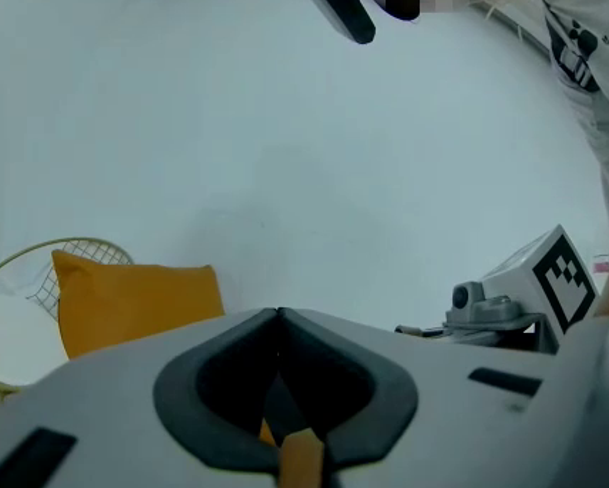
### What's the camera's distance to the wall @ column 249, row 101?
about 68.5 cm

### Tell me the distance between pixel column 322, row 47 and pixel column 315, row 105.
about 35.5 cm

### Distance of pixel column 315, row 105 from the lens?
about 71.7 cm

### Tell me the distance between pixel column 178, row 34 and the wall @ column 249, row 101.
about 60.8 cm

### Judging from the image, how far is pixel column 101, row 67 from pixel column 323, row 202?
about 128.9 cm

